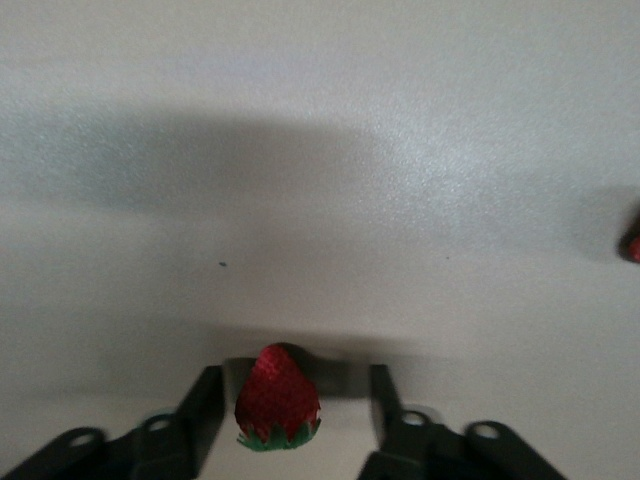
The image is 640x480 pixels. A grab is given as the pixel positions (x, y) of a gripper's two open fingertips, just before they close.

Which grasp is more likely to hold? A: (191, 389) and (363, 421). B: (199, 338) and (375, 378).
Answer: A

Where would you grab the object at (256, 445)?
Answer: [[234, 457], [320, 318]]

